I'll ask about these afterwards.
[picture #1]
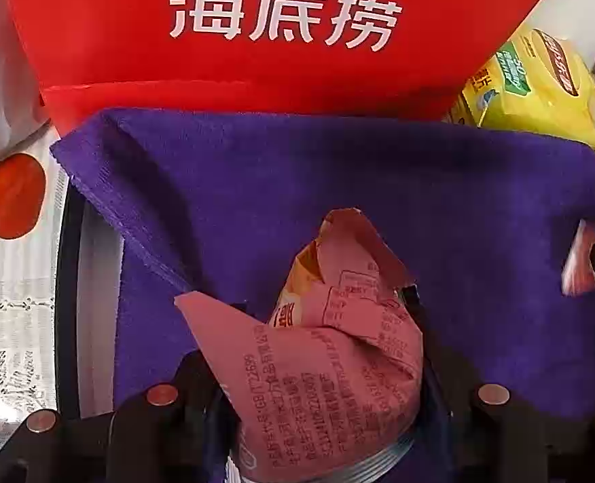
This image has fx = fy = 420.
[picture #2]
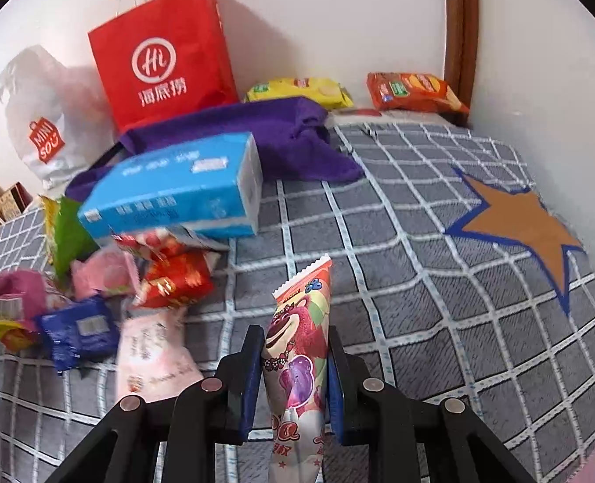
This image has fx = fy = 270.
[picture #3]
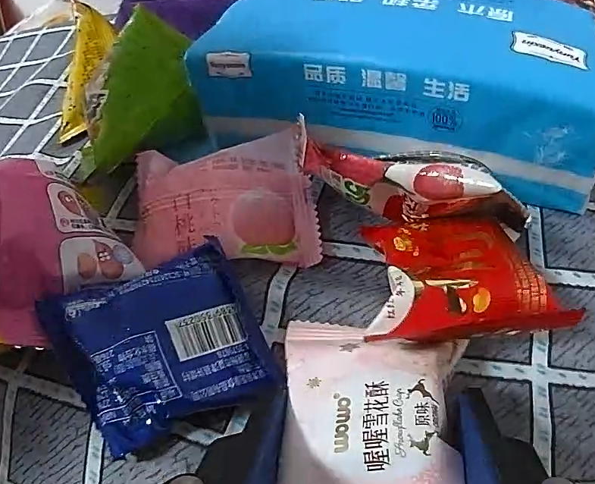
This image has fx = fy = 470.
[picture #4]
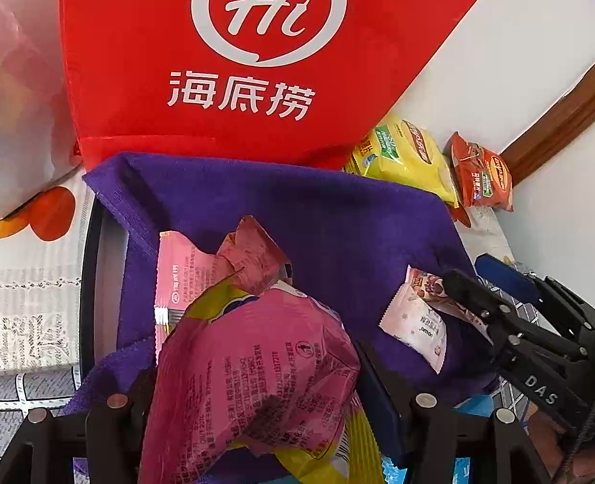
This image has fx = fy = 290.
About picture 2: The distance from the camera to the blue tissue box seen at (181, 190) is 6.8 inches.
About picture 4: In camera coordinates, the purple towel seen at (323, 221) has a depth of 10.0 inches.
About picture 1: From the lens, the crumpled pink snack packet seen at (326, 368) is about 3.2 inches away.
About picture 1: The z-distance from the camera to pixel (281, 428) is 3.0 inches.
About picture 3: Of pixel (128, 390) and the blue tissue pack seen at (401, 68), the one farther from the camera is the blue tissue pack seen at (401, 68).
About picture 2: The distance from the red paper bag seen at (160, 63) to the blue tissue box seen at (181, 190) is 13.8 inches.
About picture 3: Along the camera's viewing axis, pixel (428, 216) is 5.2 inches out.
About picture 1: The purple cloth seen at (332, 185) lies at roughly 8.7 inches from the camera.
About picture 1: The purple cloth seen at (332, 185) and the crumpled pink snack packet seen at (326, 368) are 5.9 inches apart.
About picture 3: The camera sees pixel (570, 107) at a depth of 4.8 inches.
